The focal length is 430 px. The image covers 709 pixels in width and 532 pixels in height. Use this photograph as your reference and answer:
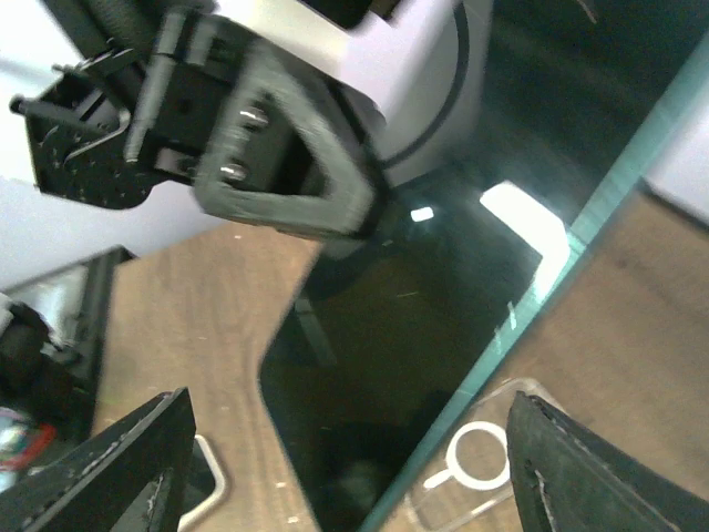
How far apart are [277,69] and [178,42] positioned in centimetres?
4.0

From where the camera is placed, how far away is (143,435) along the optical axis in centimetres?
7.3

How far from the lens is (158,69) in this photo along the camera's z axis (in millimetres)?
155

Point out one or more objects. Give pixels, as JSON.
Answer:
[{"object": "screen", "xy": [443, 321]}]

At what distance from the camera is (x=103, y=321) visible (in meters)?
0.620

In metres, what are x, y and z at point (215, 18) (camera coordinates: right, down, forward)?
(-0.046, -0.084, 0.145)

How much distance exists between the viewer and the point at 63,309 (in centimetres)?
66.1

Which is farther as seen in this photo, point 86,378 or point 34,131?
point 86,378

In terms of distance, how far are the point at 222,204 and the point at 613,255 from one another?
0.461 meters

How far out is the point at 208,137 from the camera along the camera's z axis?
0.558 feet

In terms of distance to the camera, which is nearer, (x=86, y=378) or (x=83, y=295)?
(x=86, y=378)

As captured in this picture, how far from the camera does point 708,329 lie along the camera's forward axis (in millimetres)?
388

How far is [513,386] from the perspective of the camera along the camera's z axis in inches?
15.70

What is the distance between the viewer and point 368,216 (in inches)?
4.72

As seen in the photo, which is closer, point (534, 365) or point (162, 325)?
point (534, 365)

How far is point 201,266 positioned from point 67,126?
0.433 meters

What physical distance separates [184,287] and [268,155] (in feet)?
1.712

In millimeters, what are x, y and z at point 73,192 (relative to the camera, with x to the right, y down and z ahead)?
(-167, -44, 256)
